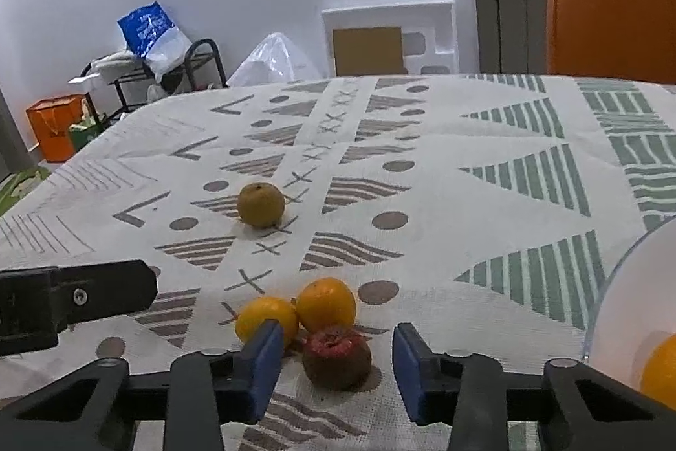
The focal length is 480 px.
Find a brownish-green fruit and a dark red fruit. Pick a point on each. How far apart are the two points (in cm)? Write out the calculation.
Brownish-green fruit: at (259, 204), depth ~ 26.1 cm
Dark red fruit: at (339, 359), depth ~ 17.1 cm
Gap in the image plane ~ 7.2 cm
Depth gap = 26.1 - 17.1 = 9.0 cm
Straight-line distance = sqrt(gap in the image plane**2 + depth gap**2) = sqrt(7.2**2 + 9.0**2) = 11.5 cm
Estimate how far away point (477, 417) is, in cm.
6.9
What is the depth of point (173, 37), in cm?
169.6
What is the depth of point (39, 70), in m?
2.105
